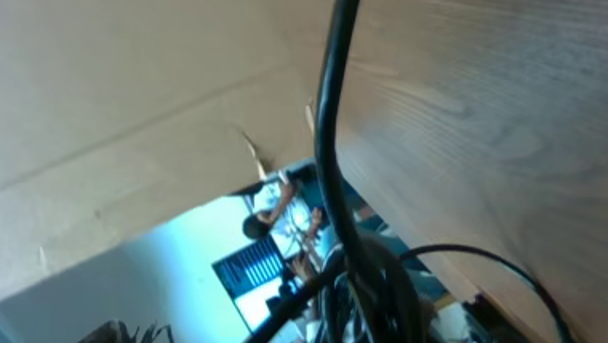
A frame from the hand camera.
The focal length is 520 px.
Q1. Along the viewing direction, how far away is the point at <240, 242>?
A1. approx. 353.0 cm

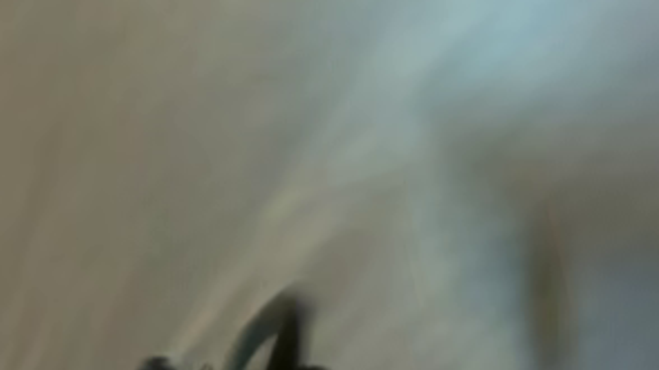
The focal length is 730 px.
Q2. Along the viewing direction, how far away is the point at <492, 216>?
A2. approx. 16.1 cm

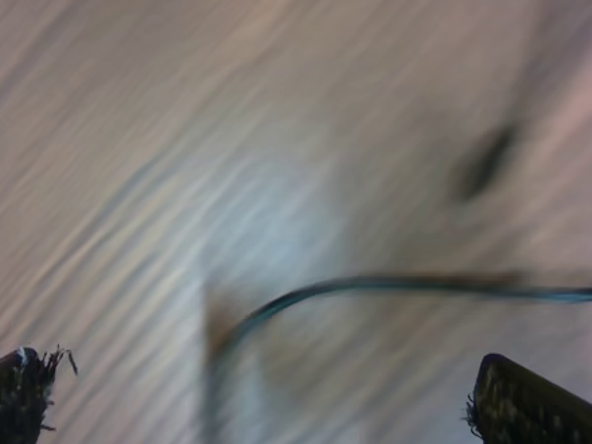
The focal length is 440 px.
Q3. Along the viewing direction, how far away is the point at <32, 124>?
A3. approx. 19.6 cm

